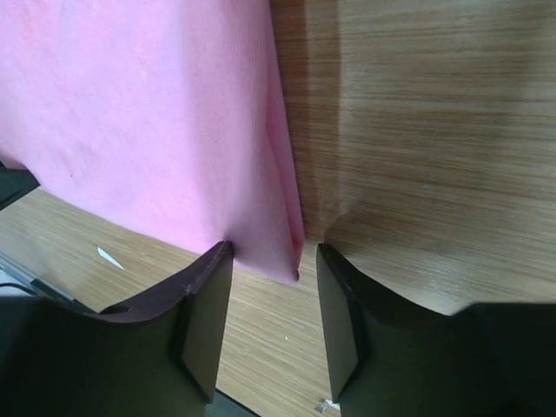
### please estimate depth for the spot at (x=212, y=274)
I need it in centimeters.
10.5 cm, roughly.

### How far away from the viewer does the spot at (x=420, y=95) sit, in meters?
0.096 m or so.

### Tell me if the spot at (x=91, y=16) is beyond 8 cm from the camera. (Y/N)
Y

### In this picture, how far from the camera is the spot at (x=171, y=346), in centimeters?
Roughly 6.1 cm.

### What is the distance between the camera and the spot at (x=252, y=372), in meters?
Maybe 0.267 m.

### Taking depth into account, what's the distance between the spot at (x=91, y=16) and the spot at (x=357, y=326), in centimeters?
~14.9 cm

